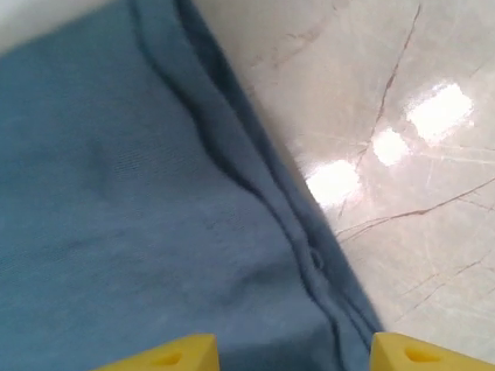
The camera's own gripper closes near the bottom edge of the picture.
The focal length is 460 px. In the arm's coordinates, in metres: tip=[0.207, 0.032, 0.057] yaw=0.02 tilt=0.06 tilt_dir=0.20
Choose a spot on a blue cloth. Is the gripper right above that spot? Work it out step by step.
Blue cloth: at (113, 211)
Spot straight below the gripper: (282, 230)
Error right in the picture: about -0.048 m
Error up in the picture: about 0.009 m
Picture right, in the arm's axes = (cos(yaw), sin(yaw)) = (cos(0.02), sin(0.02)) = (1.000, 0.020)
Picture up, in the arm's axes = (-sin(yaw), cos(yaw)) = (-0.020, 1.000)
Move = error right * picture right + error up * picture up = -0.048 * (1.000, 0.020) + 0.009 * (-0.020, 1.000) = (-0.048, 0.008) m
New position = tip + move = (0.207, 0.032) + (-0.048, 0.008) = (0.159, 0.040) m
Length of the move = sqrt((-0.048)^2 + 0.008^2) = 0.049 m
Lined up (within 0.02 m)? 0.049 >= 0.02, so no
